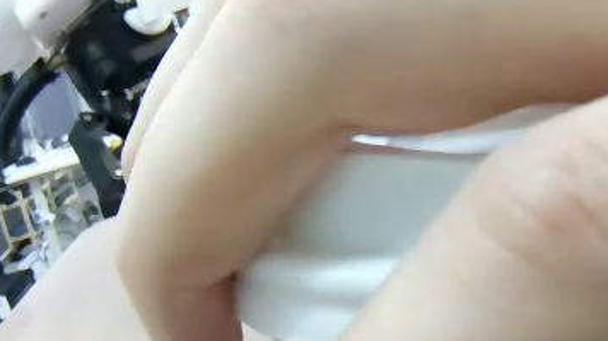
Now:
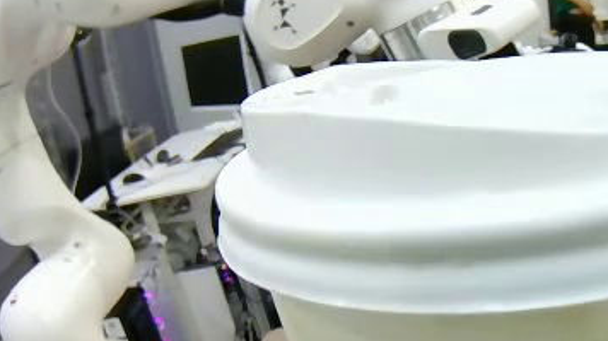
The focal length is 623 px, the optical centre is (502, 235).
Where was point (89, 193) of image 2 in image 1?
out of view
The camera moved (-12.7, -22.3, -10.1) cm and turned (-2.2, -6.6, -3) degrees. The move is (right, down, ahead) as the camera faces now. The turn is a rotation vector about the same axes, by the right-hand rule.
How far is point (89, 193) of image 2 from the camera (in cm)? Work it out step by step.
Same point in image 1: out of view, so can't triangulate
Depth ≈ 212.1 cm
